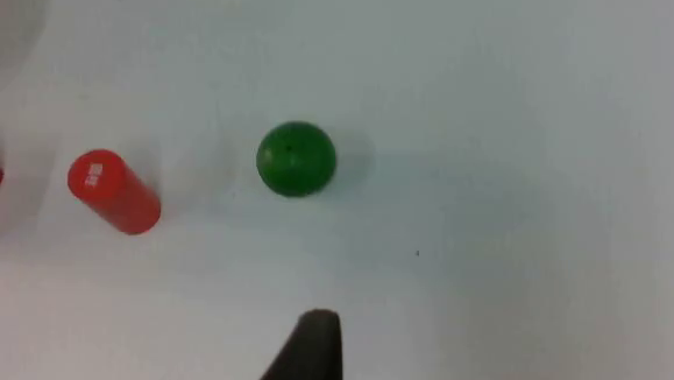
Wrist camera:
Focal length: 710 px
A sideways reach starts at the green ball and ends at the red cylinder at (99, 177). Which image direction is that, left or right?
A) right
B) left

B

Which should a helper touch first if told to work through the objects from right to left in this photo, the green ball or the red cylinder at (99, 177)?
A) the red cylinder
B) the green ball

B

